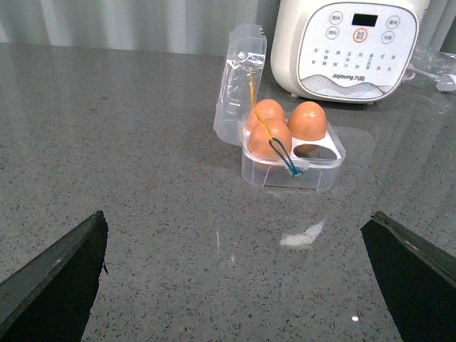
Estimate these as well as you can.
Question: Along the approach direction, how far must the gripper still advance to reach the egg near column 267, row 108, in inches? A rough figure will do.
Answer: About 9 inches.

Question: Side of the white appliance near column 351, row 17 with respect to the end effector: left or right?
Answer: Easy: right.

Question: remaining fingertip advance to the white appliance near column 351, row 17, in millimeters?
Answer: 373 millimeters along the approach axis.

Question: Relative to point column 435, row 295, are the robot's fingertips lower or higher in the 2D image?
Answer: In the 2D image, the robot's fingertips appear higher than point column 435, row 295.

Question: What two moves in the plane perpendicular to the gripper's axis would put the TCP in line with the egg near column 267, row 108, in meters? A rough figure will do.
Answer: The sideways and vertical offset from the gripper's axis to the egg near column 267, row 108 is 0.05 meters to the right and 0.05 meters down.

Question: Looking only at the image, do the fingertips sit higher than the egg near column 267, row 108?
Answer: No.

